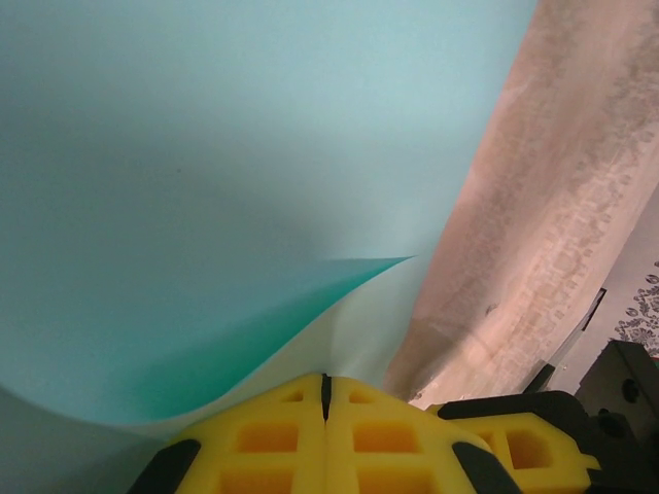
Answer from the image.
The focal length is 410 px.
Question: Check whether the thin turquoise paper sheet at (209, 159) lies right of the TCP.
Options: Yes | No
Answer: No

